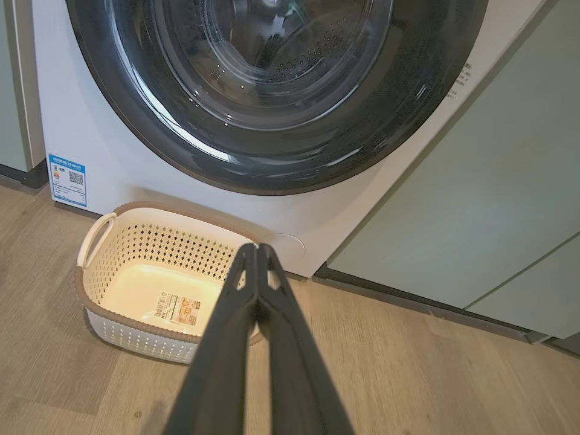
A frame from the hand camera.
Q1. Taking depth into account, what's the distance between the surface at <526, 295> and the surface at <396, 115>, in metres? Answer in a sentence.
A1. The surface at <526, 295> and the surface at <396, 115> sit about 0.667 m from each other.

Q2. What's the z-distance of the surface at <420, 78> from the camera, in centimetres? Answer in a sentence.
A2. Seen from the camera, the surface at <420, 78> lies at a depth of 37.3 cm.

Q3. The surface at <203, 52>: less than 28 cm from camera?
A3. nope

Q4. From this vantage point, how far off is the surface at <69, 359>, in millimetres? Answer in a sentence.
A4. The range from the camera to the surface at <69, 359> is 416 mm.

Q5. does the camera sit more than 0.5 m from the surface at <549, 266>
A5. yep

